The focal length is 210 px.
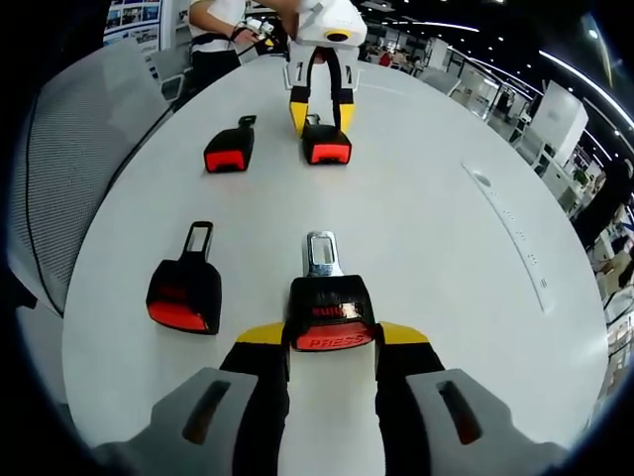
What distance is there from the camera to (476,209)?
0.246 metres

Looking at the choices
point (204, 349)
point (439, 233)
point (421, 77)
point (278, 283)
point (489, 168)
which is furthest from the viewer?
point (421, 77)

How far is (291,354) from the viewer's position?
119 millimetres

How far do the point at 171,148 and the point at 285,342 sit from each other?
32.1cm

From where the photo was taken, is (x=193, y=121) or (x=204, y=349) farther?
(x=193, y=121)

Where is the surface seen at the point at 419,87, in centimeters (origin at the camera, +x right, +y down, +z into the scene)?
(47.4, -74.2, 77.8)

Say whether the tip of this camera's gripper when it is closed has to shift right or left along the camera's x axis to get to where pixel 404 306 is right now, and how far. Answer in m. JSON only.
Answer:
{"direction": "right", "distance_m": 0.058}

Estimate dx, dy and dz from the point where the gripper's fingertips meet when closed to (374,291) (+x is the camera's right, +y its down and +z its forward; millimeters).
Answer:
(35, -20, 30)

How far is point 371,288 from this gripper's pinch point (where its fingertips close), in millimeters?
50

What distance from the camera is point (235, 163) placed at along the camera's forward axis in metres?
0.200

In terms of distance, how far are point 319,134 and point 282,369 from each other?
0.232 metres

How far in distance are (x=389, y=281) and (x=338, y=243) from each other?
0.053m

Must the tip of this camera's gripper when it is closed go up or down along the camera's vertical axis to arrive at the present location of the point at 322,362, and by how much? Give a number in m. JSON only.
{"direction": "down", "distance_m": 0.020}

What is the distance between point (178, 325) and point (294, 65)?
0.906ft

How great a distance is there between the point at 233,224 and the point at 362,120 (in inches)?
12.17

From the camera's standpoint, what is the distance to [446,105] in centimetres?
64.6

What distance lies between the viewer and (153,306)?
0.095m

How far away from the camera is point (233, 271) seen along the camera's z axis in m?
0.148

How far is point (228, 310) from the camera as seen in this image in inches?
5.09

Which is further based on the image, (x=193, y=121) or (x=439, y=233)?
(x=193, y=121)

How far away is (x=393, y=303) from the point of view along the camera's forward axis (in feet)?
0.492

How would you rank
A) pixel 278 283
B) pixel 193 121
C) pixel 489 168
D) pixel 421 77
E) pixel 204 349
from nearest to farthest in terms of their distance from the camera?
pixel 204 349 < pixel 278 283 < pixel 193 121 < pixel 489 168 < pixel 421 77

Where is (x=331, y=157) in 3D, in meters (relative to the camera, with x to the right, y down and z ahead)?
(0.008, -0.090, 0.227)

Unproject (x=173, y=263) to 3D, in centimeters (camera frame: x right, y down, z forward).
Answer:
(-10.5, 1.9, 11.9)

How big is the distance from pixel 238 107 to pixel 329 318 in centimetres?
41.9

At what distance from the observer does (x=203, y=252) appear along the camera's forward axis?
0.458 ft
